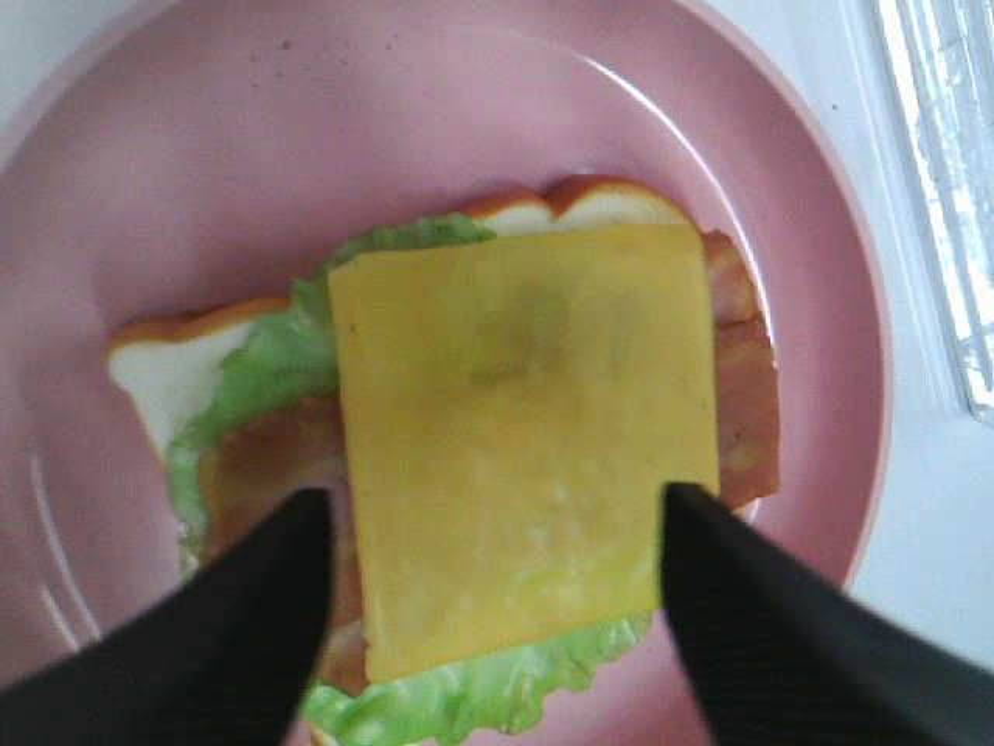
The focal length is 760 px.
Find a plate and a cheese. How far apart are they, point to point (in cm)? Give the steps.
Plate: at (233, 135), depth ~ 15.4 cm
Cheese: at (530, 373), depth ~ 15.4 cm
Offset across the image ~ 7.6 cm
Depth offset = 15.4 - 15.4 = 0.0 cm
Straight-line distance = sqrt(offset across the image**2 + depth offset**2) = sqrt(7.6**2 + 0.0**2) = 7.6 cm
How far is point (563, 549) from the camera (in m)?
0.16
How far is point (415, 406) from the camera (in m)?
0.15
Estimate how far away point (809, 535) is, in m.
0.21
